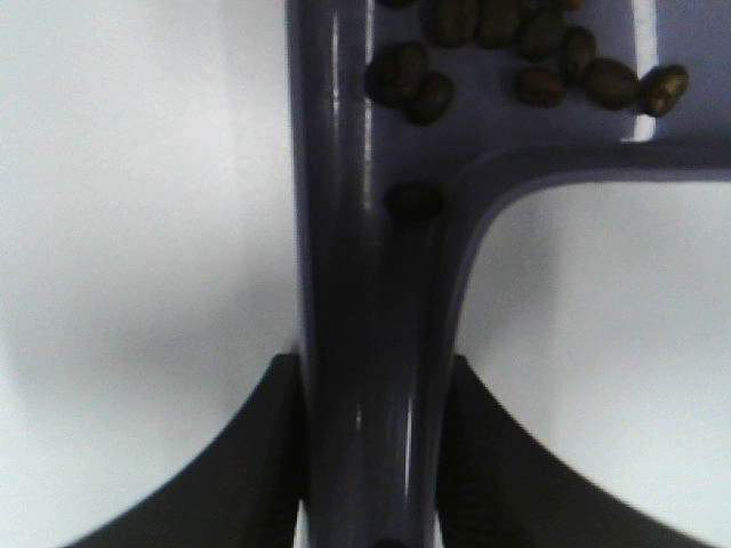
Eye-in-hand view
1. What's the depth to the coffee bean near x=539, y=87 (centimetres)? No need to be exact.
11 centimetres
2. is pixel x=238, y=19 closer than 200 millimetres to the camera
yes
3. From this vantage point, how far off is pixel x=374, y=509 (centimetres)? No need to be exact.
13 centimetres
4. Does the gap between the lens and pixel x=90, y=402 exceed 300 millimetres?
no
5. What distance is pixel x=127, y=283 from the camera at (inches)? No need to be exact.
5 inches
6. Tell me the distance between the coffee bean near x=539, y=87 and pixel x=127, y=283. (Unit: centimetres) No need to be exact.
9 centimetres
